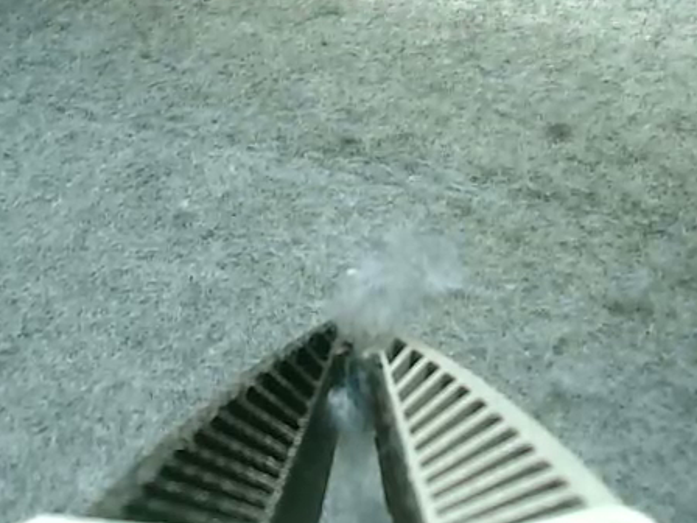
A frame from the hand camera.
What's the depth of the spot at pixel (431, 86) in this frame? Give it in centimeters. About 23.8 centimeters
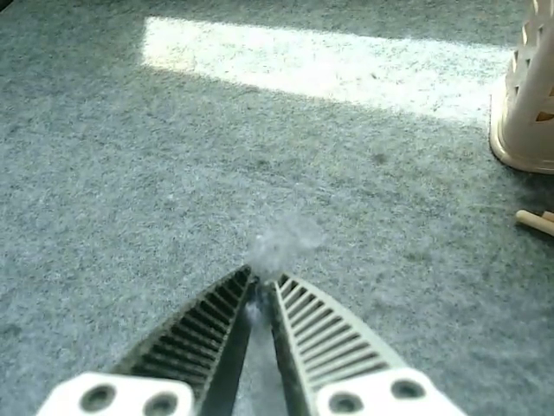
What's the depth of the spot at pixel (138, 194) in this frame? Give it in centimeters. About 24.0 centimeters
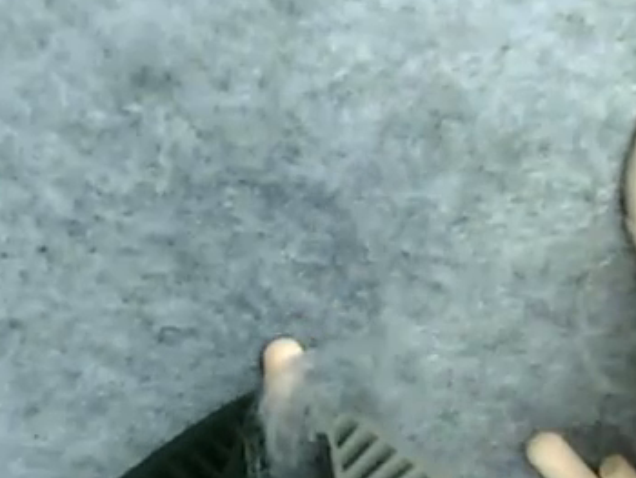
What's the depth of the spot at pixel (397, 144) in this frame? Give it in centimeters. About 9.7 centimeters
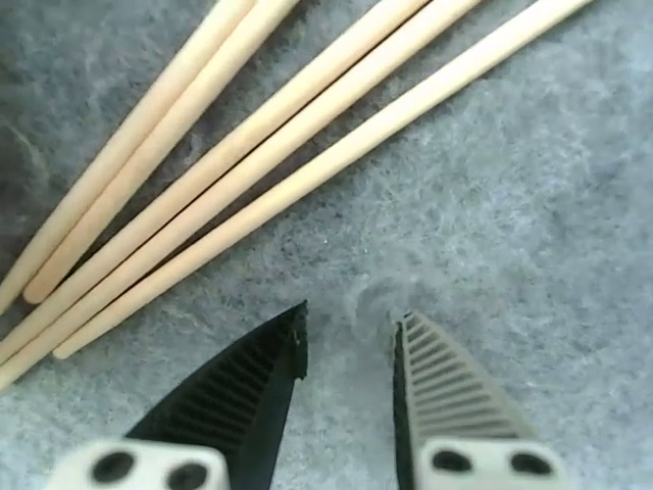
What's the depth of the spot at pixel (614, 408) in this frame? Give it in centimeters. About 13.3 centimeters
